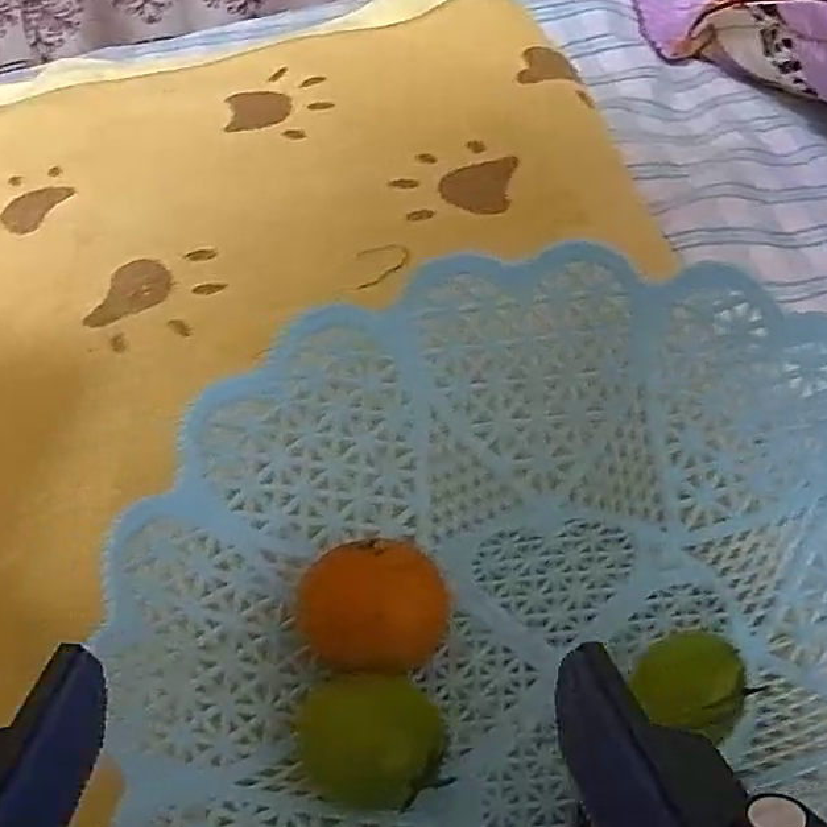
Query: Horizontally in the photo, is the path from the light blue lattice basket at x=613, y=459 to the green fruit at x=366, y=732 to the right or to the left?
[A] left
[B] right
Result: [A]
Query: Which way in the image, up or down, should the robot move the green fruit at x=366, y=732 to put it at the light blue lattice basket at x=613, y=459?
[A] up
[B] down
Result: [A]
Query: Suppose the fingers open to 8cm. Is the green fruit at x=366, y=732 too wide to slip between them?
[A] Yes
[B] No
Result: [B]
